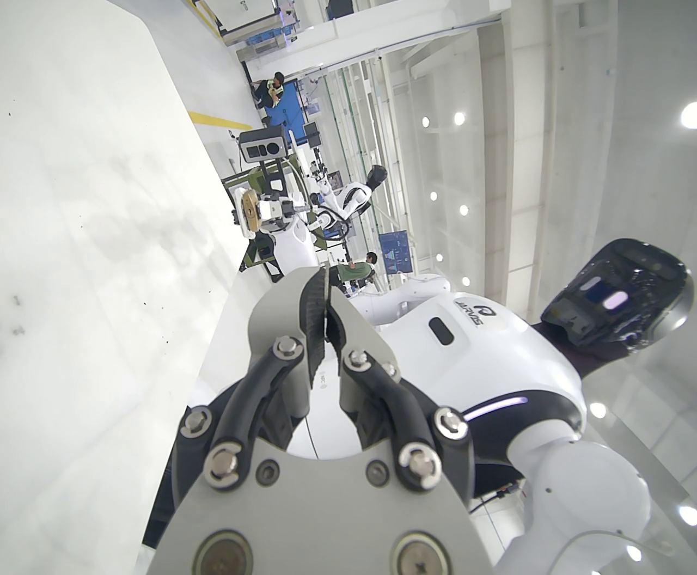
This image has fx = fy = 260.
(1) Depth estimate for the spot at column 521, row 349, please. Give it in metres. A rough figure will do. Number only.
Solution: 0.4
(2) Depth estimate for the spot at column 420, row 37, please. Give it in metres. A rough figure will do. Number only.
Solution: 3.5
(3) Depth estimate for the spot at column 314, row 112, please. Give it in metres. A rough figure will do. Number only.
Solution: 5.3
(4) Depth estimate for the spot at column 240, row 320, please. Give it in metres. A rough figure will do. Number only.
Solution: 2.0
(5) Depth estimate for the spot at column 535, row 154, please. Give it in metres. A rough figure will do. Number only.
Solution: 3.2
(6) Depth estimate for the spot at column 511, row 112, please. Give it in metres. A rough figure will do. Number only.
Solution: 3.1
(7) how far apart the spot at column 283, row 355 and the spot at column 240, row 320
Give it in metres. A rough figure will do. Number only.
Solution: 2.1
